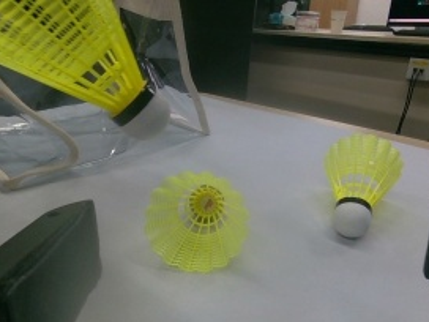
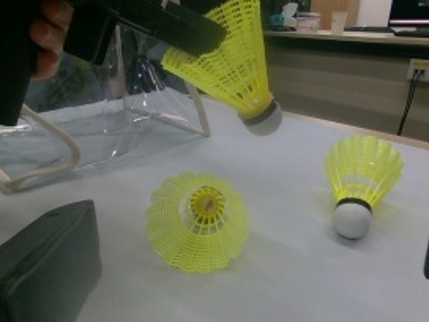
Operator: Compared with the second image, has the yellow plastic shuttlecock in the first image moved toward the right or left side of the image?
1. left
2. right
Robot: 1. left
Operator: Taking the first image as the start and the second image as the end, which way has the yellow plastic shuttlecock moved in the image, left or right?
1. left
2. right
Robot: 2. right
